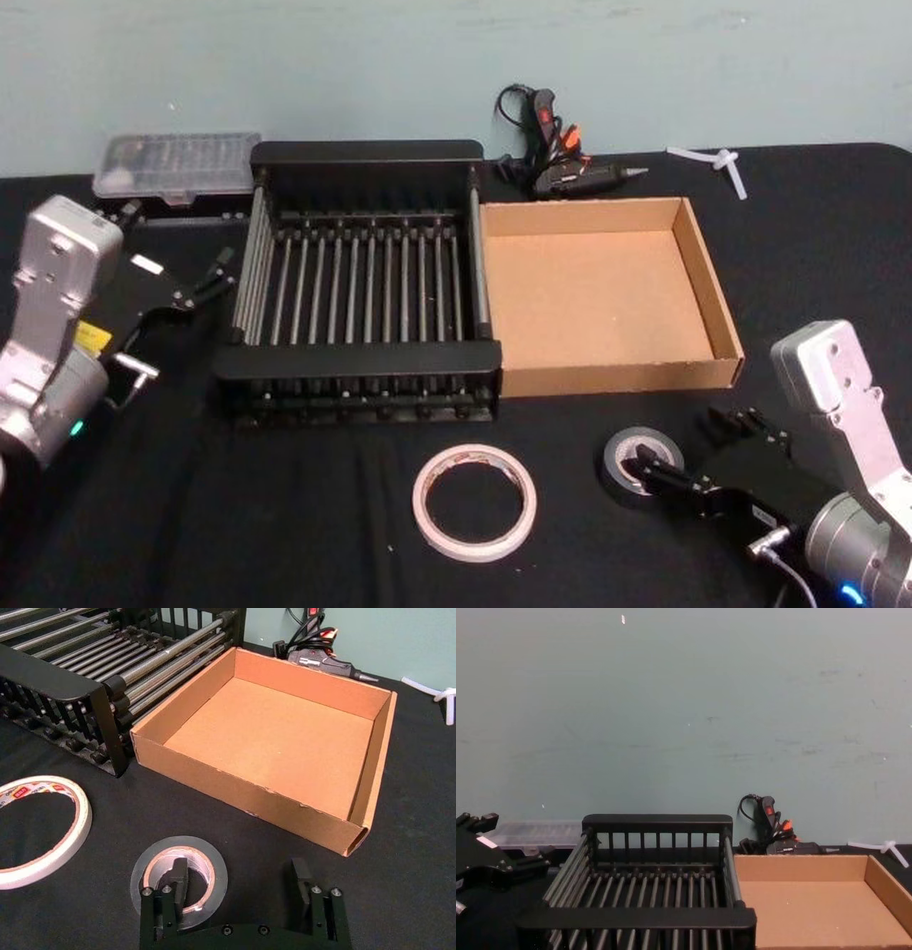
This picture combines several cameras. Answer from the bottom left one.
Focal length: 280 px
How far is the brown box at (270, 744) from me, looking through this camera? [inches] About 11.5 in from the camera.
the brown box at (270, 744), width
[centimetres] Around 20.2 cm across.
